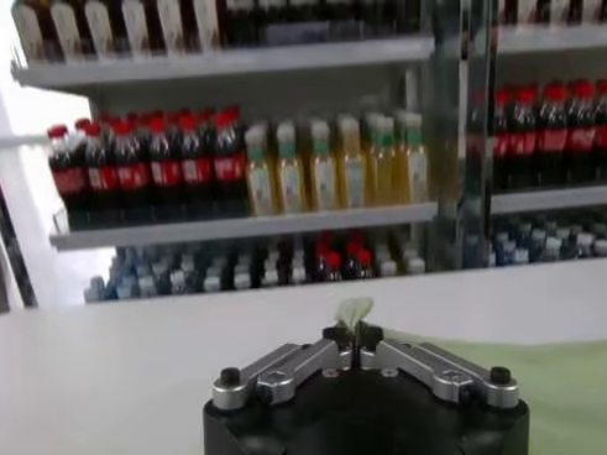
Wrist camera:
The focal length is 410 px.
[request] Say the depth of the spot at pixel (80,99). Round it.
[reply] 1.3 meters
[request] Which is the far one, the spot at pixel (207,46) or the spot at pixel (26,114)?
[reply] the spot at pixel (26,114)
[request] depth of the spot at pixel (58,111)
Round it.
[reply] 1.5 meters
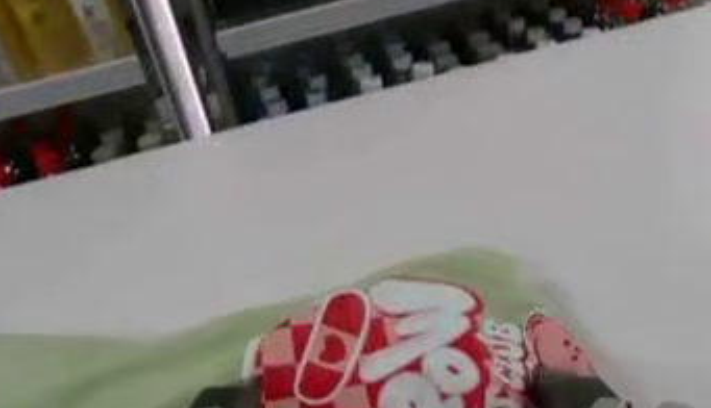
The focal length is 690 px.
[request] Say the depth of the spot at pixel (543,171). Round it.
[reply] 0.4 meters
[request] Which is the far one, the spot at pixel (428,55) or the spot at pixel (568,184)?
[reply] the spot at pixel (428,55)
[request] depth of the spot at pixel (9,123)
Round it.
[reply] 1.1 meters
